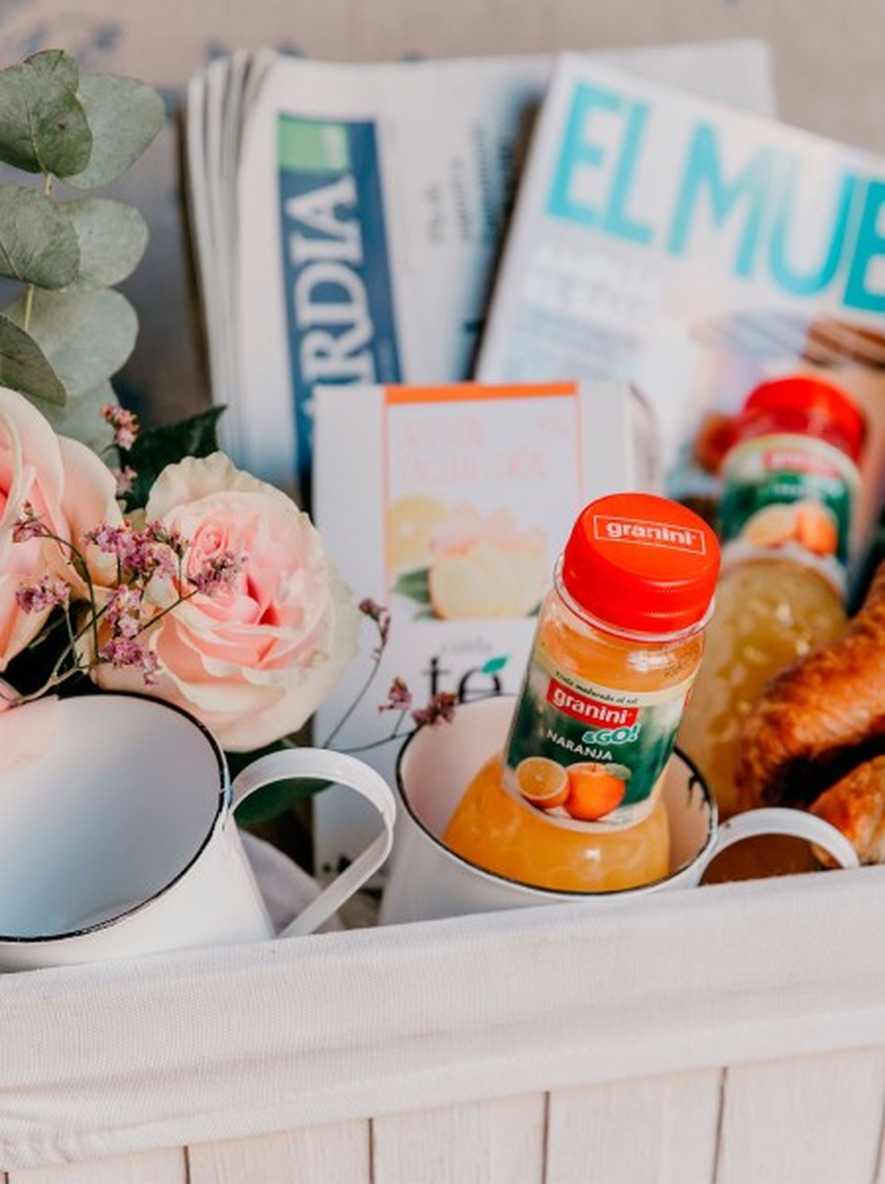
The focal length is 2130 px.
**The orange juice inside bottle at column 596, row 707 is how far from the camera? Tell me briefly.**
Close to 0.554 m.

**The folded newspaper at column 366, row 219 is how far from the camera? Tell me briefly.**
Close to 0.799 m.

**The white enamel mug at column 490, row 893 is how far from the camera? Tell me briefly.**
Close to 0.579 m.

**The pink dried flower sprig at column 120, row 600 is how far from the camera? Tell me briefly.**
Close to 0.543 m.

**Point column 803, row 929 is how far from the camera? Tell me briefly.**
Close to 0.574 m.

**Point column 872, row 480 is how far from the camera? Tell me briefly.**
Close to 0.791 m.

